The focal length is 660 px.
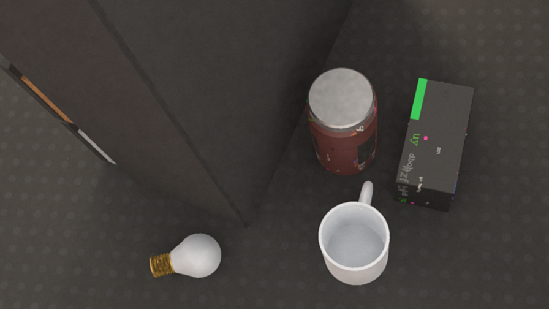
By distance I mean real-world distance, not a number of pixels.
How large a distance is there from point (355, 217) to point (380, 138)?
0.12 metres

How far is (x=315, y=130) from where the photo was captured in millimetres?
722

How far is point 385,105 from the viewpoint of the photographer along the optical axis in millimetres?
851

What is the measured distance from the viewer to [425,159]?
2.435 ft

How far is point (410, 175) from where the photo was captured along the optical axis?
73.8 cm

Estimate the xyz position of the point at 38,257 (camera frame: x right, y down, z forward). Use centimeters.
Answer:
(-30.0, 13.1, 84.2)

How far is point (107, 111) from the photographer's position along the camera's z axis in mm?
573

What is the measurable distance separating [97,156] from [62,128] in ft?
0.28

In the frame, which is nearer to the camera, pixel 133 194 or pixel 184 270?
pixel 184 270

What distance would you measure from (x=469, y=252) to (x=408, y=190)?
4.12 inches

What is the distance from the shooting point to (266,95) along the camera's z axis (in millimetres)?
699

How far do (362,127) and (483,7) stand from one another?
12.07 inches

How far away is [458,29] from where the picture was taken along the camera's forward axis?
2.872 feet

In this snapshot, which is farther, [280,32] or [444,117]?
[444,117]

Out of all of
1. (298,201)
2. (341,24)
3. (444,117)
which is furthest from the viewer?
(341,24)

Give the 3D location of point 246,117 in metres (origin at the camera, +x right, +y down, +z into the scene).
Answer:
(-0.028, -0.037, 0.665)

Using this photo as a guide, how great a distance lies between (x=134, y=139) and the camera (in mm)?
627
